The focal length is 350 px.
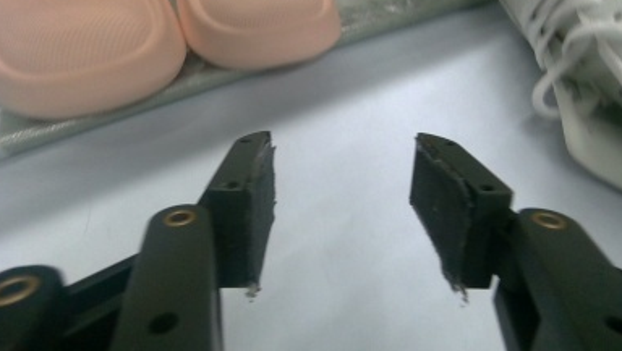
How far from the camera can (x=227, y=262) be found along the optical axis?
83 millimetres

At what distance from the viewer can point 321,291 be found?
143mm

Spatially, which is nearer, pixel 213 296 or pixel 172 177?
pixel 213 296

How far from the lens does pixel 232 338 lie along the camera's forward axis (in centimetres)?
13.1

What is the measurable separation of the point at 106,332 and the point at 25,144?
0.469 feet

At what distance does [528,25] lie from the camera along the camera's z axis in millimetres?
202

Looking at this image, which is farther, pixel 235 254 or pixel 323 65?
pixel 323 65

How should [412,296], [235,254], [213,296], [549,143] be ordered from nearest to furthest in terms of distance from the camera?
[213,296], [235,254], [412,296], [549,143]

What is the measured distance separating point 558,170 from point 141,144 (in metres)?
0.218

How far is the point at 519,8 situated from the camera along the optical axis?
21.2cm

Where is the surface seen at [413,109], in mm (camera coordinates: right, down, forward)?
(60, -39, 202)

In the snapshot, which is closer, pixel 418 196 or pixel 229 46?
pixel 418 196

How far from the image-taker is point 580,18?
0.159 metres

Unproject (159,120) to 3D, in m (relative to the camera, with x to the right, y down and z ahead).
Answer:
(-0.079, -0.029, 0.183)

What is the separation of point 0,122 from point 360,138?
0.177 metres

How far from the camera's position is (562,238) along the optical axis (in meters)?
0.068

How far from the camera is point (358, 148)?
184mm

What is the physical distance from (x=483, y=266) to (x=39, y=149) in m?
0.194

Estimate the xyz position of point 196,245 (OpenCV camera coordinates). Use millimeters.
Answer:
(-22, 13, 68)

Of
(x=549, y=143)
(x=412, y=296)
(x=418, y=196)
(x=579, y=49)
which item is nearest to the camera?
(x=418, y=196)

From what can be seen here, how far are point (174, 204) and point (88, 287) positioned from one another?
0.093 m

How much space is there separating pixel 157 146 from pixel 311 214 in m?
0.084

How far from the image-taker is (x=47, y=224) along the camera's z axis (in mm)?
150
